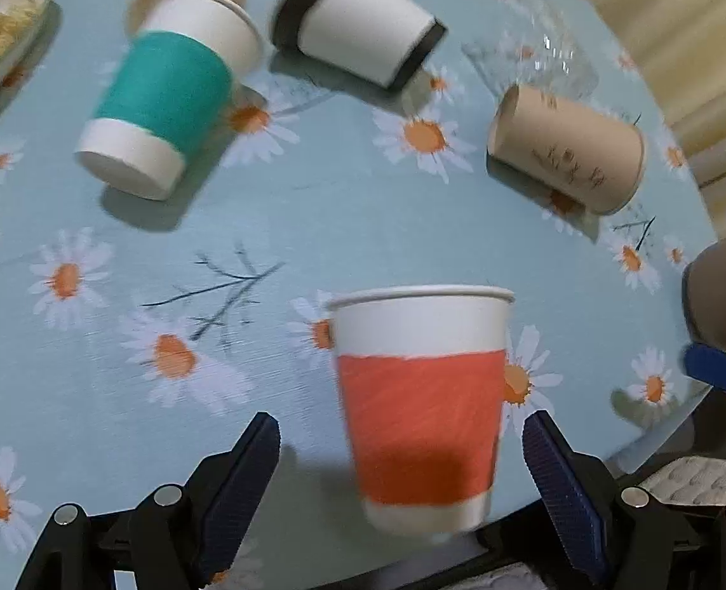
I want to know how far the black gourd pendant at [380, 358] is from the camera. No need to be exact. I can't tell, because I don't see any black gourd pendant.
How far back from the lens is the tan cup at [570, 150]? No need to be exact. About 0.19 meters
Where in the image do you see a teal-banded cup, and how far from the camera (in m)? [164, 102], 0.14 meters
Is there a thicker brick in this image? Nope
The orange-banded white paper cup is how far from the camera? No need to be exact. About 0.12 meters
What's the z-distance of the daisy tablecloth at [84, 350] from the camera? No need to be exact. About 0.16 meters
